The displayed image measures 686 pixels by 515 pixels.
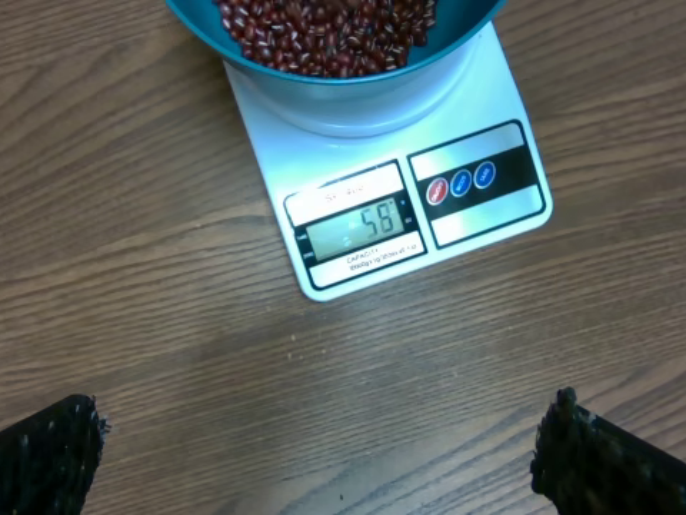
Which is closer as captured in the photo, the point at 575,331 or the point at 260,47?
the point at 260,47

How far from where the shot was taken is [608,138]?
0.288 metres

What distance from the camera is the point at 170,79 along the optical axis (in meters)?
0.280

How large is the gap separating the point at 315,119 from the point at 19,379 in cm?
22.9

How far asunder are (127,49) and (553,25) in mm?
264

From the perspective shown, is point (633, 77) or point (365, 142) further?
point (633, 77)

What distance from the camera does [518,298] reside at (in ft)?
0.919

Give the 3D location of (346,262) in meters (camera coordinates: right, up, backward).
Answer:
(0.002, -0.003, -0.260)

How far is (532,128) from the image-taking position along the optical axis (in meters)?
0.286

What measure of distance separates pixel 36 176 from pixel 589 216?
0.335 m

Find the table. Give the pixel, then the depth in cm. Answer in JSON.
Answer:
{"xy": [55, 215], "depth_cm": 27.2}

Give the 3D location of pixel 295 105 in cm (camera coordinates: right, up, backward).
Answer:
(-2.5, 7.9, -23.9)

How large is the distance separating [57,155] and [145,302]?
0.343 feet

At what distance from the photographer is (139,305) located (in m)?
0.271

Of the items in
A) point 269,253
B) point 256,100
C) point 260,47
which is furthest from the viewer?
point 269,253

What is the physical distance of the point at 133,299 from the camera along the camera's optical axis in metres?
0.271

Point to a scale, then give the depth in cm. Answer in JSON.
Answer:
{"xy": [469, 122], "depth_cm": 26.2}

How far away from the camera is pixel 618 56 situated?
11.47 inches

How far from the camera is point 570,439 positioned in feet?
0.285
